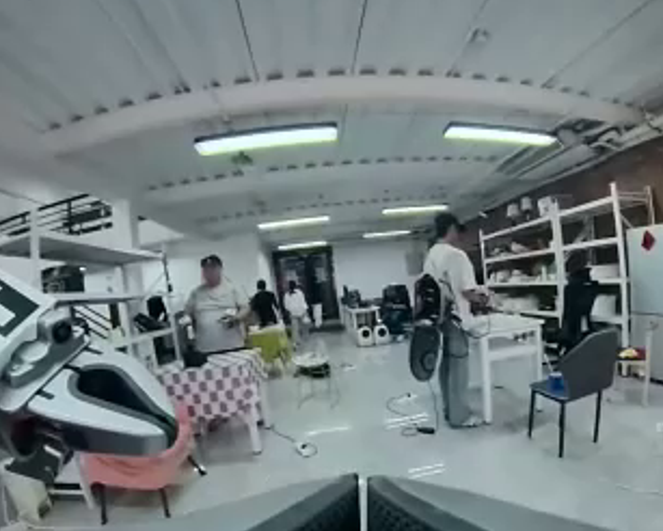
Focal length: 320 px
* **closest between point (x=368, y=376) and point (x=525, y=39):** Point (x=525, y=39).
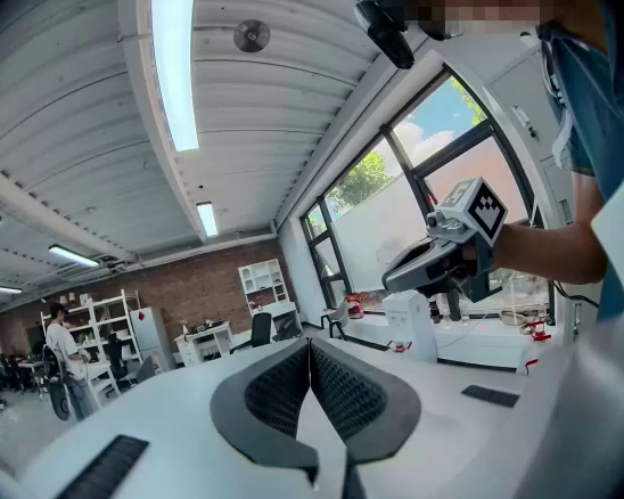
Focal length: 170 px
* **closest between point (x=376, y=335) and point (x=434, y=327):** Point (x=434, y=327).
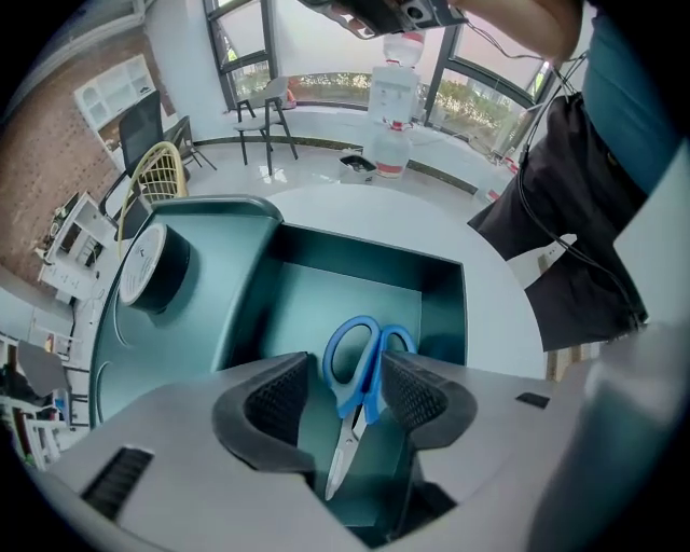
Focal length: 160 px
* **closest between point (x=425, y=137) and point (x=273, y=149):** Point (x=425, y=137).
